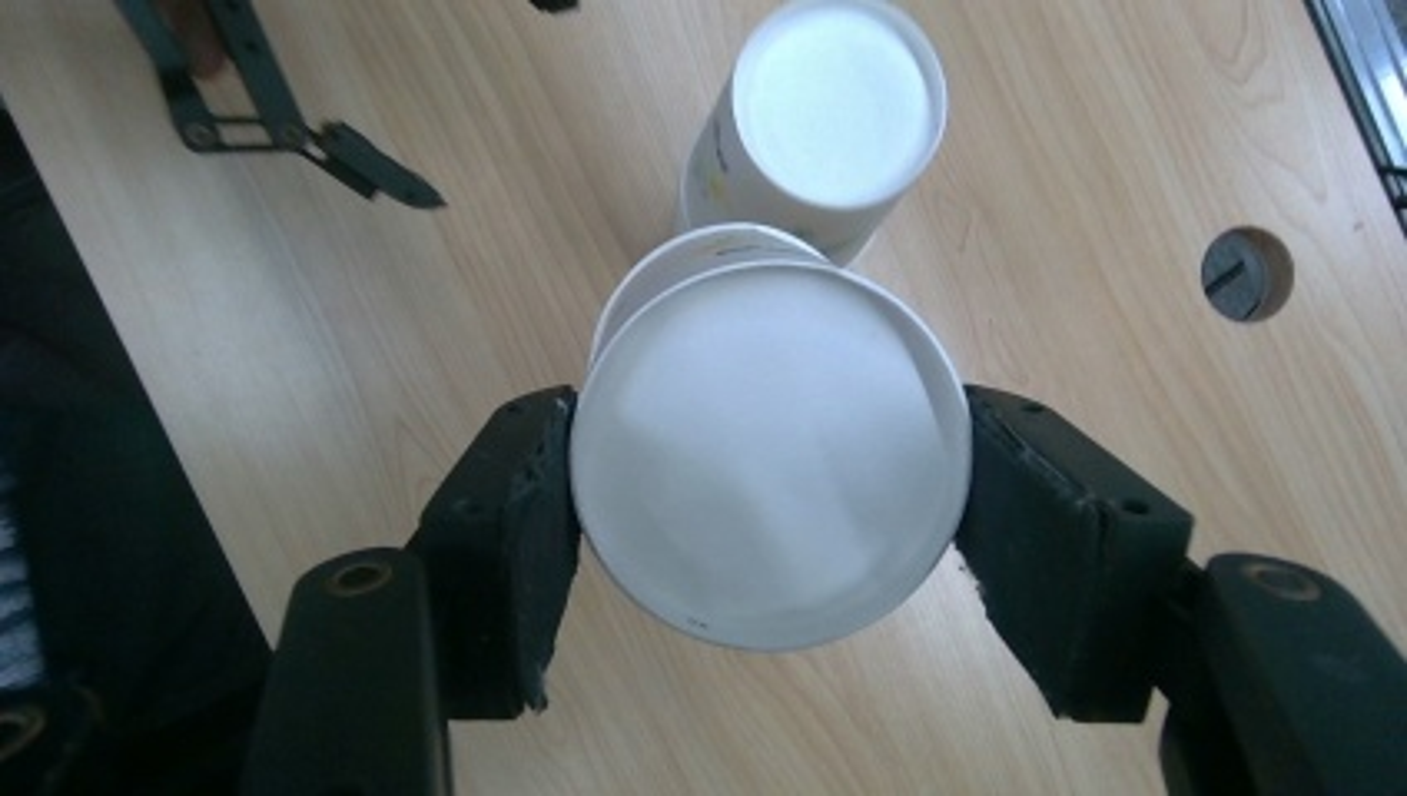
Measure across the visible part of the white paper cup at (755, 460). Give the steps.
True span ≈ 4.9 cm
Edge pixels: (664, 617), (862, 279)
Apparent span = √((862 − 664)² + (617 − 279)²) = 392 px
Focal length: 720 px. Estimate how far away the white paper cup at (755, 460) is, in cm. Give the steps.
Depth = focal length × true span / apparent span = 720 × 4.9 / 392 = 9.0 cm
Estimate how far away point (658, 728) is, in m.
0.348
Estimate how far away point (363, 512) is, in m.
0.340
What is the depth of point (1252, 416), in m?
0.362
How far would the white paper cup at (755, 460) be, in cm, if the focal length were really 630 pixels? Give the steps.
Depth = focal length × true span / apparent span = 630 × 4.9 / 392 = 7.9 cm
